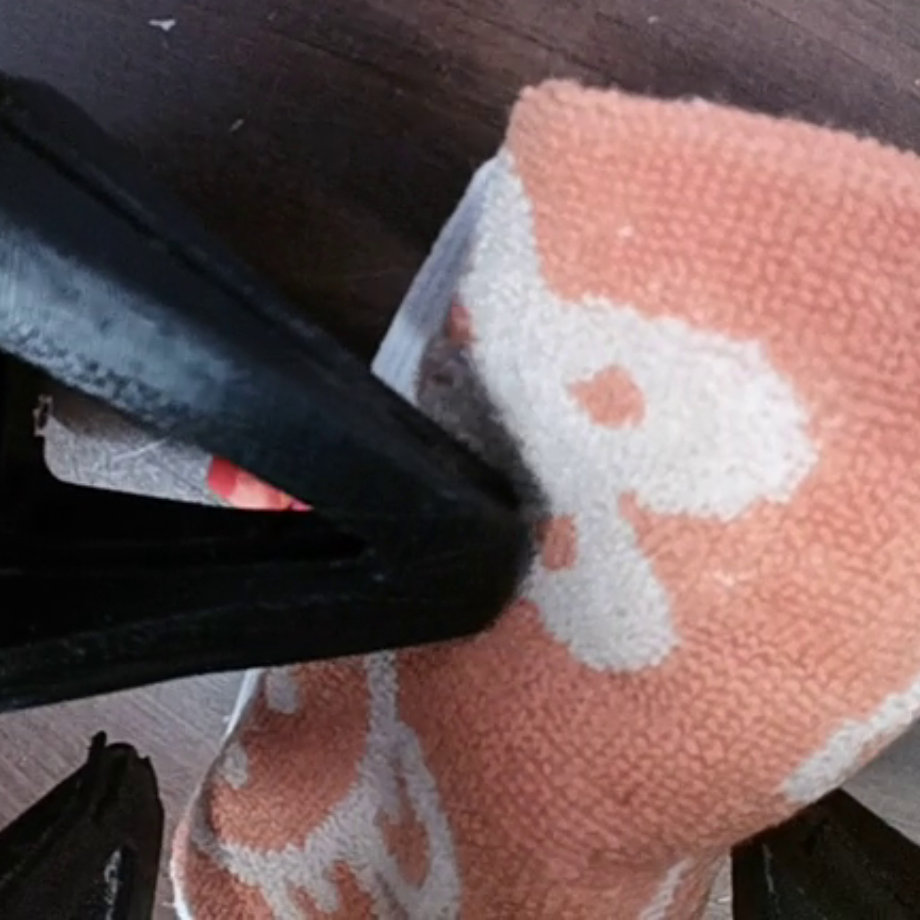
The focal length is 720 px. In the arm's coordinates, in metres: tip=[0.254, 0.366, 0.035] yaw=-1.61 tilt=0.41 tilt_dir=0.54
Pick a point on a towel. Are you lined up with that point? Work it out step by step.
Towel: at (780, 371)
Spot straight below the gripper: (469, 719)
Gap right in the image ≈ 0.036 m
Gap up in the image ≈ 0.059 m
Image right, in the arm's axes = (cos(yaw), sin(yaw)) = (cos(-1.61), sin(-1.61)) = (-0.039, -0.999)
Image up, in the arm's axes = (-sin(yaw), cos(yaw)) = (0.999, -0.039)
Move = gap right · image right + gap up · image up = 0.036 · (-0.039, -0.999) + 0.059 · (0.999, -0.039) = (0.058, -0.038) m
Target = tip + move = (0.254, 0.366) + (0.058, -0.038) = (0.312, 0.328) m
Length of the move = √(0.058² + (-0.038)²) = 0.069 m
Lined up (within 0.02 m)? 0.069 ≥ 0.02, so no
